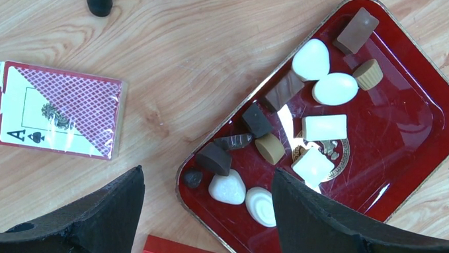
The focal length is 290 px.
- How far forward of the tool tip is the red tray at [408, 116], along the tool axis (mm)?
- Around 105 mm to go.
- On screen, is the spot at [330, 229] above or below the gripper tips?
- In the image, the spot at [330, 229] is below the gripper tips.
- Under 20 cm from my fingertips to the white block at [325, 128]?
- Yep
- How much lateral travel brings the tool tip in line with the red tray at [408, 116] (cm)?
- Roughly 18.8 cm to the right for the red tray at [408, 116].
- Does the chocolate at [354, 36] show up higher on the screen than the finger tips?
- Yep.
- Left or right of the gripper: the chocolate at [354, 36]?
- right
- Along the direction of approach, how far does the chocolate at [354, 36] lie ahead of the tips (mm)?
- 140 mm along the approach axis.
